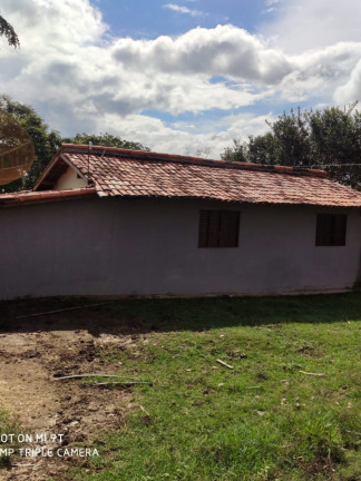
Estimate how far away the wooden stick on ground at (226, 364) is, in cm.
615.8
